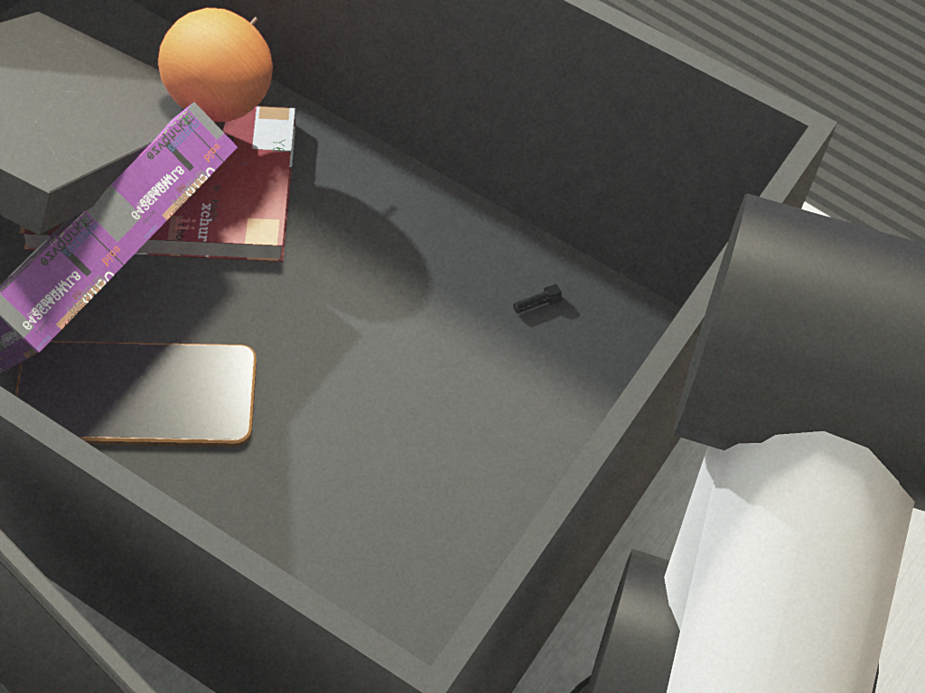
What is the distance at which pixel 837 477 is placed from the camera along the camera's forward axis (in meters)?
0.624

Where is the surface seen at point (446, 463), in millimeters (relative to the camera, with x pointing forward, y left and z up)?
(978, 10, -74)

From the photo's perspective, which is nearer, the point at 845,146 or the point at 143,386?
the point at 143,386

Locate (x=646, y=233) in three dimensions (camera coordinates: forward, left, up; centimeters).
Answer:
(101.2, -12.0, 7.4)

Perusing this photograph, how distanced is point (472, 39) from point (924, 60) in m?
1.401

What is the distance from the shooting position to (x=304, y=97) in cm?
112.6

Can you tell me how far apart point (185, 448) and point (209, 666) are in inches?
6.47

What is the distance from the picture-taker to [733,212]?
948mm

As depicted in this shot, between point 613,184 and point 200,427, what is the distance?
0.997 feet

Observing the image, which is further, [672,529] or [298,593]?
[672,529]

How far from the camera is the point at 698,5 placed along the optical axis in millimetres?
2223

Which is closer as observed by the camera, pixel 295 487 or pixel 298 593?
pixel 298 593

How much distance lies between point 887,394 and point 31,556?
52.5 cm

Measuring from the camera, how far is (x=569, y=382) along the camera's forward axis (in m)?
1.015

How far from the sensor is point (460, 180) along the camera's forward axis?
1.091 meters

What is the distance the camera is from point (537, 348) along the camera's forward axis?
102.7 cm

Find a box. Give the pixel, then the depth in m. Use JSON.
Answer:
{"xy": [70, 119], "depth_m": 0.956}

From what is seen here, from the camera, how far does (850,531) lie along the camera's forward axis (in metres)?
0.624
